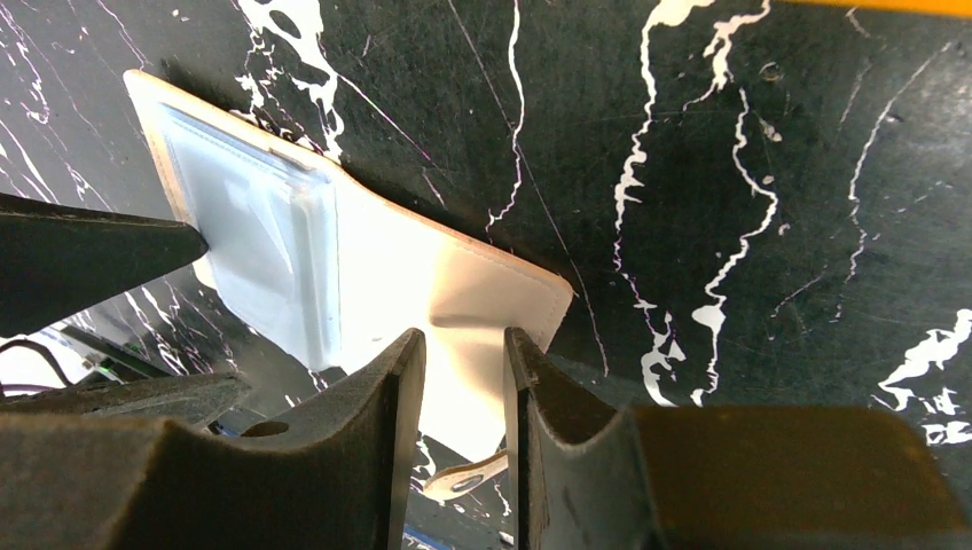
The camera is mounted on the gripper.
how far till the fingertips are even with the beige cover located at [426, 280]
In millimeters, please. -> 15 mm or so.
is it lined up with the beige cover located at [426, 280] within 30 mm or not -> Yes.
